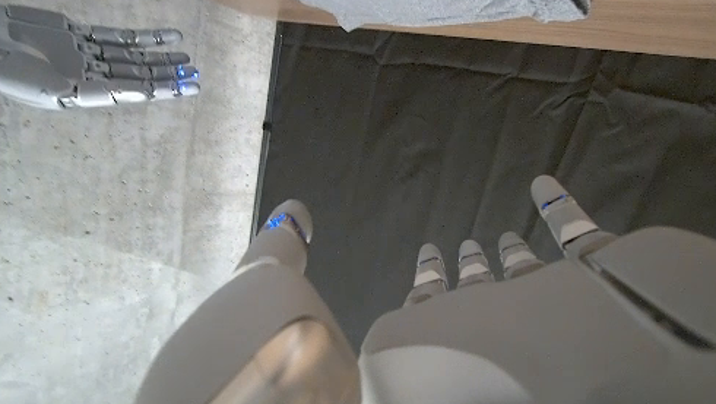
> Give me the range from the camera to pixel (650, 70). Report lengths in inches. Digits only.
15.7
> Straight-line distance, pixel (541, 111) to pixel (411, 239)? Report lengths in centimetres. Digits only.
30.9
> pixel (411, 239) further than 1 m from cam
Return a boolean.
false
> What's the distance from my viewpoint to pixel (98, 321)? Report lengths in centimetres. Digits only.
93.1
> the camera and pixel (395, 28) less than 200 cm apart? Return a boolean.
true
